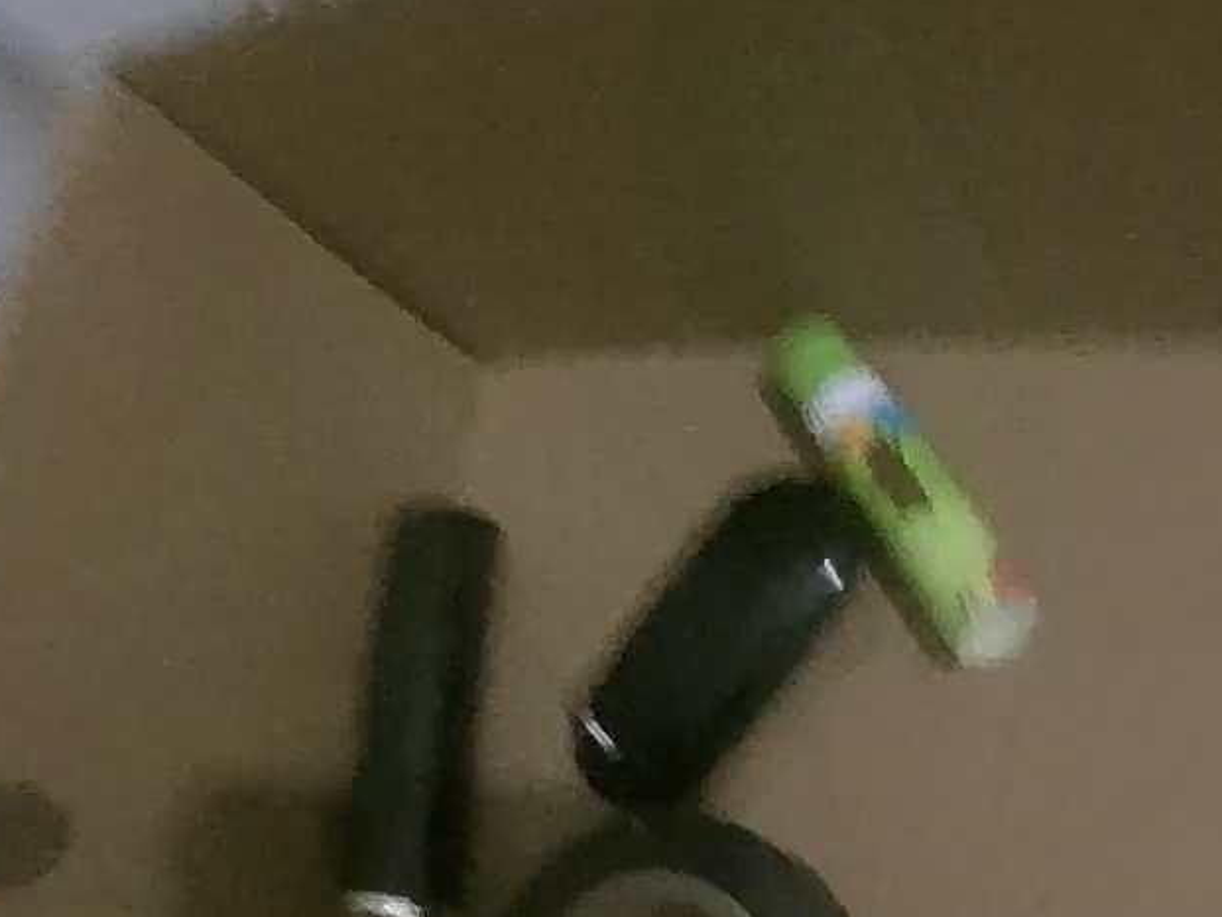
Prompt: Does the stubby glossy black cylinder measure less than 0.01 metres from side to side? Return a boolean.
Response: false

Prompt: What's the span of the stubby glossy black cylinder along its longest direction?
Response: 0.061 metres

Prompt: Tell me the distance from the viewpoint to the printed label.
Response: 0.218 metres

